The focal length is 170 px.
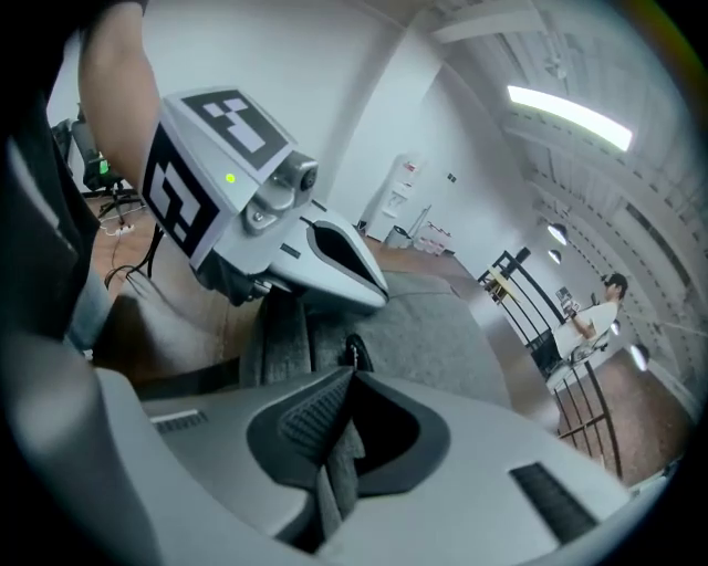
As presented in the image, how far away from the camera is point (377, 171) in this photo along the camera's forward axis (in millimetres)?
1942

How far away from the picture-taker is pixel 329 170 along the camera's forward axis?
1901mm

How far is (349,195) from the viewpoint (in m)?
2.058

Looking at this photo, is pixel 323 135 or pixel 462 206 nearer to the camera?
pixel 323 135

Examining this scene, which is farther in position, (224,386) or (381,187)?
(381,187)

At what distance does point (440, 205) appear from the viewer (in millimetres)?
2719

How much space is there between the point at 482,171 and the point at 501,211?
4.872 feet

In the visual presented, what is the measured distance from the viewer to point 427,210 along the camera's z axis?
8.958 feet

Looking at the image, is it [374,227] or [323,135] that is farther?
[374,227]

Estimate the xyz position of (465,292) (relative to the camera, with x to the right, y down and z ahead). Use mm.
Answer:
(485, 53, 647)

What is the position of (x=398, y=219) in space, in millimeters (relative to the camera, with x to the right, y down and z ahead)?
(777, -1066, 2751)

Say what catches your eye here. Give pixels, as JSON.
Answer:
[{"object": "small black zipper", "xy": [351, 353]}]

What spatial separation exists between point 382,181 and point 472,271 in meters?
4.305

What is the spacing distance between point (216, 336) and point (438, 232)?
3.536 m

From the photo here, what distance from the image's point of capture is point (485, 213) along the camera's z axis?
3065mm

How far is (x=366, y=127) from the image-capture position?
142.5 cm

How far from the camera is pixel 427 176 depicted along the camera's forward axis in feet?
7.433

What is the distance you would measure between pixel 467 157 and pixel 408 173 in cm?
135.5
